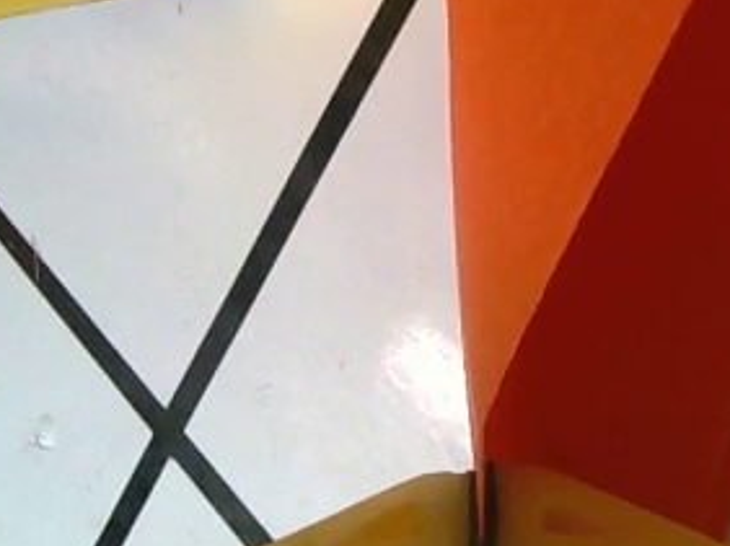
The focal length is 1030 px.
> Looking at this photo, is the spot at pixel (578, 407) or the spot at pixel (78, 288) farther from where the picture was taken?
The spot at pixel (78, 288)
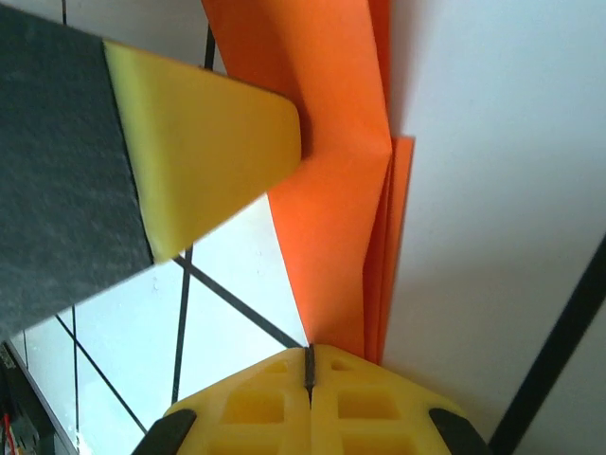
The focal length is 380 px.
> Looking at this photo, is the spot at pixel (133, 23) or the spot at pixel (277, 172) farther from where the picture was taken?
The spot at pixel (133, 23)
